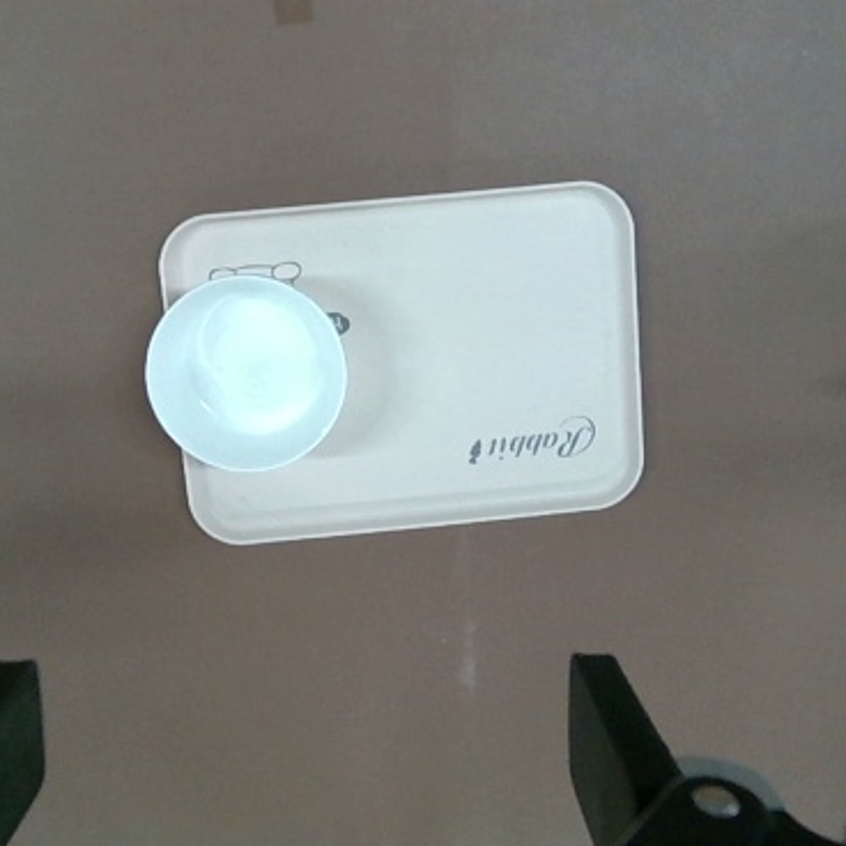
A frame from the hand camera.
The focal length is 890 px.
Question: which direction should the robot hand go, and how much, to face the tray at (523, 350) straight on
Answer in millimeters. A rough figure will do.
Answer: Right: 114 millimeters / up: 15 millimeters

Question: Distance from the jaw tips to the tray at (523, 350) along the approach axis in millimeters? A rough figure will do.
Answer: 431 millimeters

